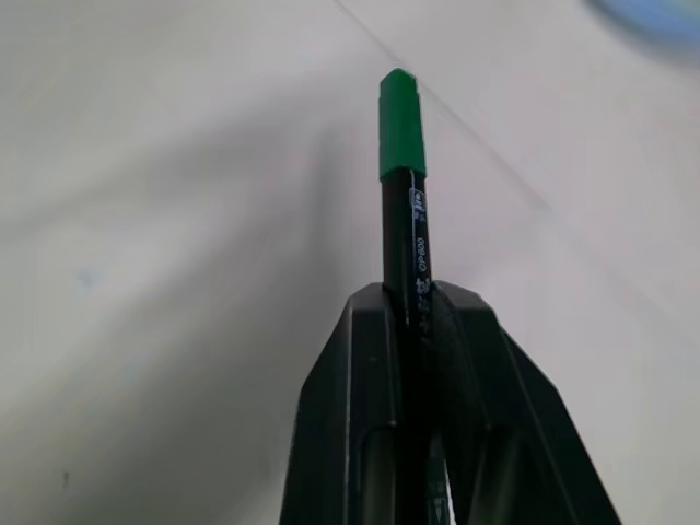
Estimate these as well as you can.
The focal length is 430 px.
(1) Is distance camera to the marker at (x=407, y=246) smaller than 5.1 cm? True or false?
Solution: False.
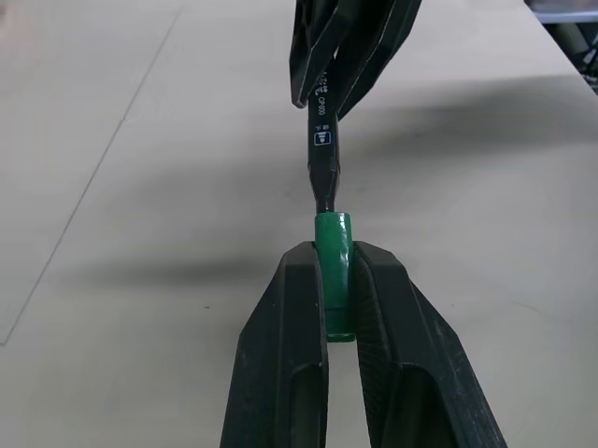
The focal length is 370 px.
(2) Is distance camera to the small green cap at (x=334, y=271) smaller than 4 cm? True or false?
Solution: False.
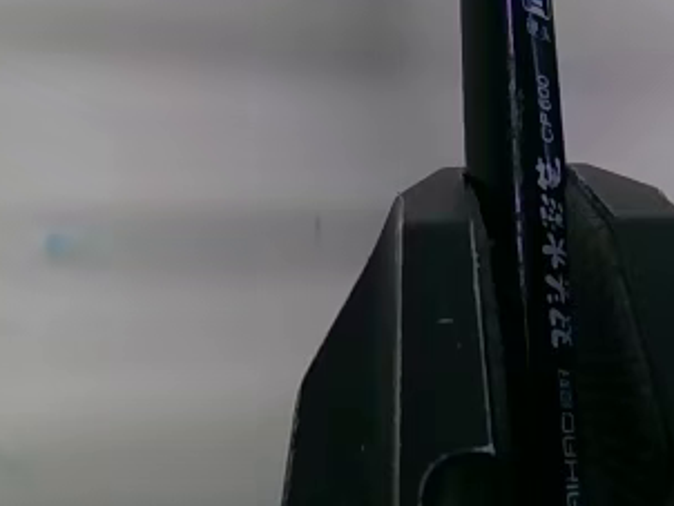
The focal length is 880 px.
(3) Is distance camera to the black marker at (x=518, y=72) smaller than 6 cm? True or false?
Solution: False.
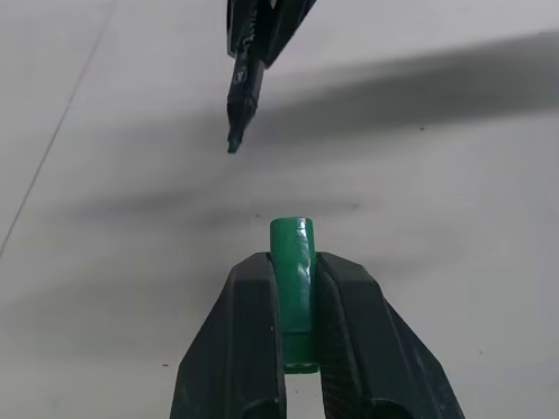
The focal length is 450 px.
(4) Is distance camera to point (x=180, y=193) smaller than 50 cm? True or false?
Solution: True.
